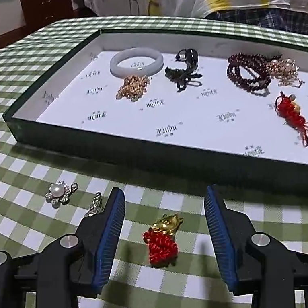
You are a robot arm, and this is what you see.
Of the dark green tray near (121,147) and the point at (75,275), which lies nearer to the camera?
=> The point at (75,275)
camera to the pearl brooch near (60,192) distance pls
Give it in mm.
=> About 175 millimetres
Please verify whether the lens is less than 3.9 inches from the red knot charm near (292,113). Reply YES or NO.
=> NO
